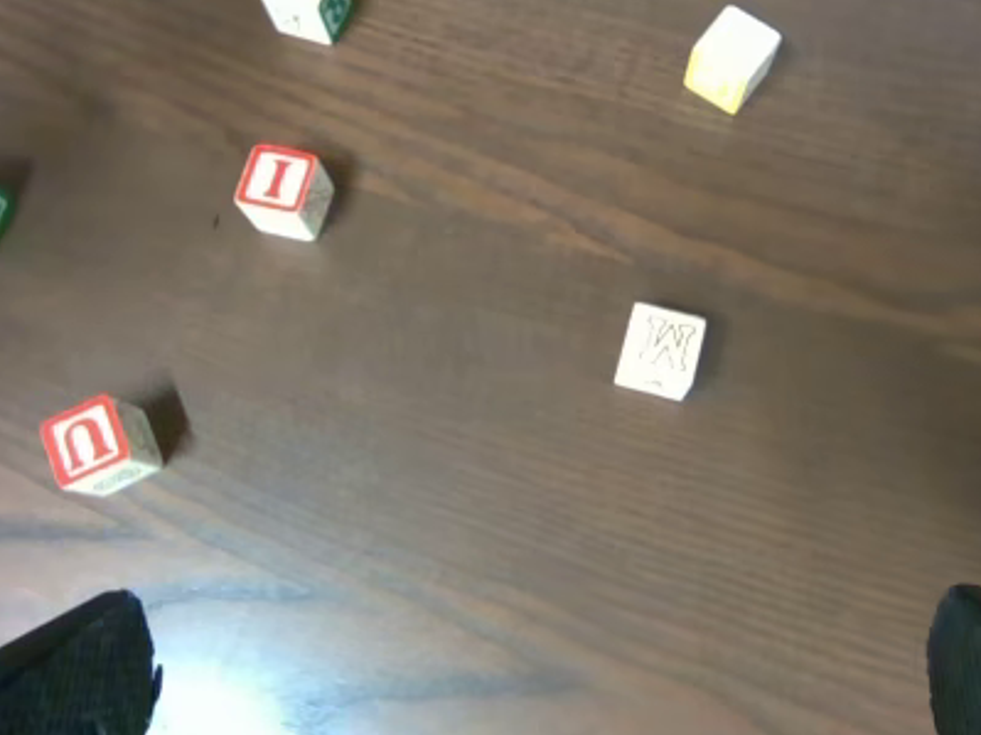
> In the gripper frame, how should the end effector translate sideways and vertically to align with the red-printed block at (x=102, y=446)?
left: 17.3 cm, down: 9.4 cm
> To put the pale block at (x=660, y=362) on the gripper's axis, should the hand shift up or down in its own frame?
down
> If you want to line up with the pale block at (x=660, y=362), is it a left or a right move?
right
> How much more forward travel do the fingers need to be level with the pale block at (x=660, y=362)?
22.2 cm
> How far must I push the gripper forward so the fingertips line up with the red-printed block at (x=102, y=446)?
20.3 cm
